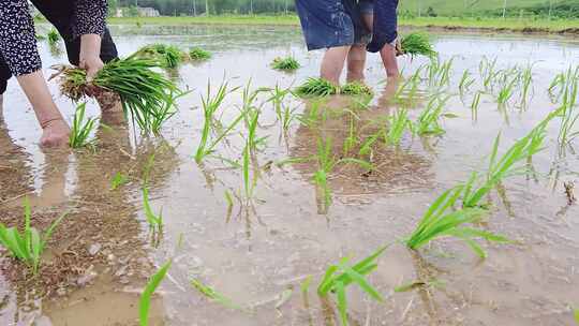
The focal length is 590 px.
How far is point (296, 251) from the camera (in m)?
0.95
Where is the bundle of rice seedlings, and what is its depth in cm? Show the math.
Pixel: (129, 89)
Edge pixels: (57, 73), (174, 101)
Size in pixels = √((174 − 57)² + (101 − 73)²) = 120 px
Actual size ≈ 29.0 cm
Distance = focal length × actual size ÷ size in pixels = 590 × 29.0 ÷ 120 = 142.6 cm
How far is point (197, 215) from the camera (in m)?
1.03
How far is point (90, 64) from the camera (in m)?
1.48
